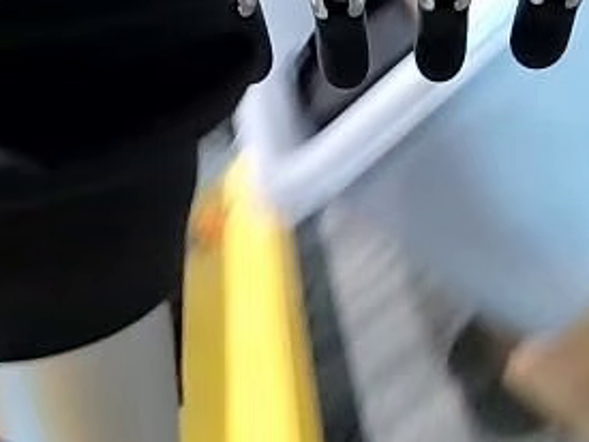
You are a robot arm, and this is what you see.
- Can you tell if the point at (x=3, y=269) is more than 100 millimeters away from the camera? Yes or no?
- no
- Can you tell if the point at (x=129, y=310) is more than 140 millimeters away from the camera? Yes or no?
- no
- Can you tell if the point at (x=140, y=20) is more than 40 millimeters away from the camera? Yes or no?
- yes
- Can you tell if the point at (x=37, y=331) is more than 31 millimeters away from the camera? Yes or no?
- yes
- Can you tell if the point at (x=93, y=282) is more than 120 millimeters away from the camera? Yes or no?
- no
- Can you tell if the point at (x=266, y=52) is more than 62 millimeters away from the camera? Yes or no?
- yes
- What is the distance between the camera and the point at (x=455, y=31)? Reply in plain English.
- In camera coordinates, the point at (x=455, y=31) has a depth of 173 millimeters.
